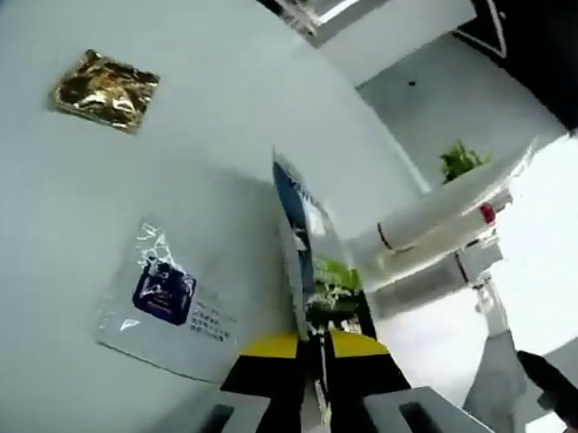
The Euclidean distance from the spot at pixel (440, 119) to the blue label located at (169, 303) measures 3.002 m.
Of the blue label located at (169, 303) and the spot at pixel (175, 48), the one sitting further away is the spot at pixel (175, 48).
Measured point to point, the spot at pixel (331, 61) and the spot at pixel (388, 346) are 2.731 m apart.
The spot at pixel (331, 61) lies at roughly 2.240 m from the camera.
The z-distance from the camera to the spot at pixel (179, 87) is 0.152 m.
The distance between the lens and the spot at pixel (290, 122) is 0.256 m.
